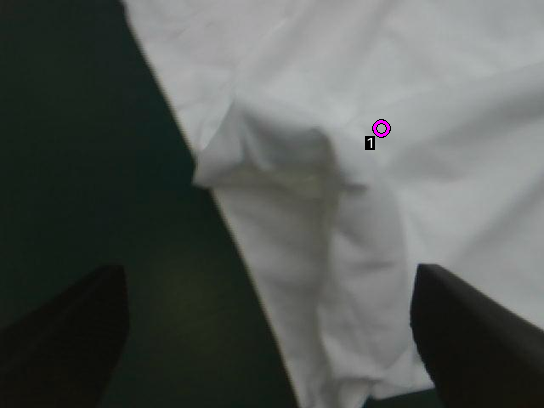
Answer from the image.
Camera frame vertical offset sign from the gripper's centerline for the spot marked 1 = Up.
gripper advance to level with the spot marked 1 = 15.7 cm.
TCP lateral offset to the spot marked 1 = Right 7.1 cm.
